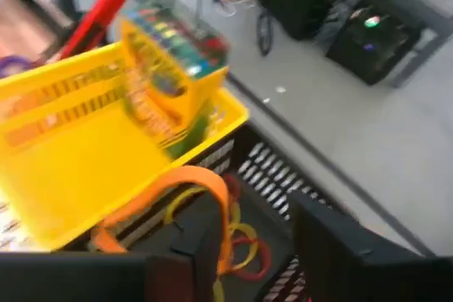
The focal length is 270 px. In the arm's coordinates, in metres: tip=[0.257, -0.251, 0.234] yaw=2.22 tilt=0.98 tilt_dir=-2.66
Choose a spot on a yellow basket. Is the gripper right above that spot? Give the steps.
Yellow basket: pixel (54, 168)
Where the gripper would land: (213, 260)
Offset right in the image ≈ -0.124 m
Offset up in the image ≈ 0.057 m
Image right, in the arm's axes = (cos(yaw), sin(yaw)) = (cos(2.22), sin(2.22)) = (-0.605, 0.797)
Image up, in the arm's axes = (-sin(yaw), cos(yaw)) = (-0.797, -0.605)
Move = offset right × image right + offset up × image up = -0.124 × (-0.605, 0.797) + 0.057 × (-0.797, -0.605) = (0.030, -0.133) m
New position = tip + move = (0.257, -0.251) + (0.030, -0.133) = (0.287, -0.384) m
Distance to move = √(0.030² + (-0.133)²) = 0.136 m
Lined up (within 0.02 m)? 0.136 ≥ 0.02, so no
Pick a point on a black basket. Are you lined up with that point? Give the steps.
Black basket: pixel (264, 175)
Where the gripper would land: (213, 260)
Offset right in the image ≈ 0.034 m
Offset up in the image ≈ 0.063 m
Image right, in the arm's axes = (cos(yaw), sin(yaw)) = (cos(2.22), sin(2.22)) = (-0.605, 0.797)
Image up, in the arm's axes = (-sin(yaw), cos(yaw)) = (-0.797, -0.605)
Move = offset right × image right + offset up × image up = 0.034 × (-0.605, 0.797) + 0.063 × (-0.797, -0.605) = (-0.071, -0.011) m
New position = tip + move = (0.257, -0.251) + (-0.071, -0.011) = (0.186, -0.262) m
Distance to move = √((-0.071)² + (-0.011)²) = 0.072 m
Lined up (within 0.02 m)? 0.072 ≥ 0.02, so no
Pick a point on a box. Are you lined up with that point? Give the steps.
Box: pixel (167, 84)
Where the gripper would land: (213, 260)
Offset right in the image ≈ -0.049 m
Offset up in the image ≈ 0.089 m
Image right, in the arm's axes = (cos(yaw), sin(yaw)) = (cos(2.22), sin(2.22)) = (-0.605, 0.797)
Image up, in the arm's axes = (-sin(yaw), cos(yaw)) = (-0.797, -0.605)
Move = offset right × image right + offset up × image up = -0.049 × (-0.605, 0.797) + 0.089 × (-0.797, -0.605) = (-0.041, -0.093) m
New position = tip + move = (0.257, -0.251) + (-0.041, -0.093) = (0.216, -0.344) m
Distance to move = √((-0.041)² + (-0.093)²) = 0.102 m
Lined up (within 0.02 m)? 0.102 ≥ 0.02, so no
